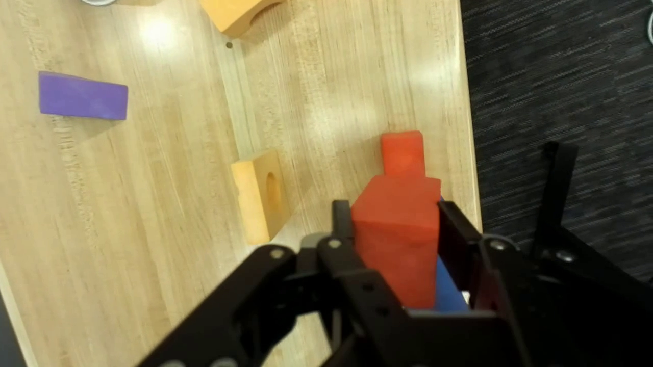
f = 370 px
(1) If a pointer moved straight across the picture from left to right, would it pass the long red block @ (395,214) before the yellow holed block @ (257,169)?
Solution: no
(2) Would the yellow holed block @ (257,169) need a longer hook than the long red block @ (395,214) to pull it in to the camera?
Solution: yes
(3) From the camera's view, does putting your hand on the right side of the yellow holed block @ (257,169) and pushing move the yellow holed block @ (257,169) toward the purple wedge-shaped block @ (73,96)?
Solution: yes
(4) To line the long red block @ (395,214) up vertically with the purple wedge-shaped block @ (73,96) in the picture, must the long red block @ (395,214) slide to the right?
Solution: no
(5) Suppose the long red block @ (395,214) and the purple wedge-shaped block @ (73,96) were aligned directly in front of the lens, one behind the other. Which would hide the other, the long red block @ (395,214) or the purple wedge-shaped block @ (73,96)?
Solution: the long red block
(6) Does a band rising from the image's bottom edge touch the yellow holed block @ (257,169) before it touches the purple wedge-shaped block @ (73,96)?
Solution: yes
